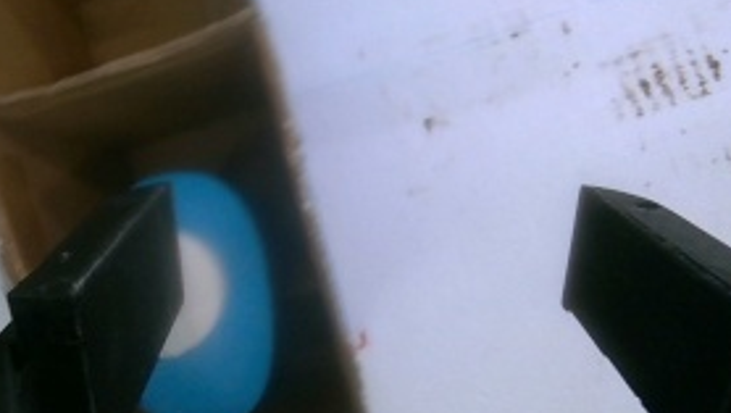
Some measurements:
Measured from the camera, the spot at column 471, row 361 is 13.7 in away.
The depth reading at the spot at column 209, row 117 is 11.9 in.
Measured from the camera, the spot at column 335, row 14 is 13.5 in away.
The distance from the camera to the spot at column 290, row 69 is 13.3 in.
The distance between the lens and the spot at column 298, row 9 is 13.4 in.
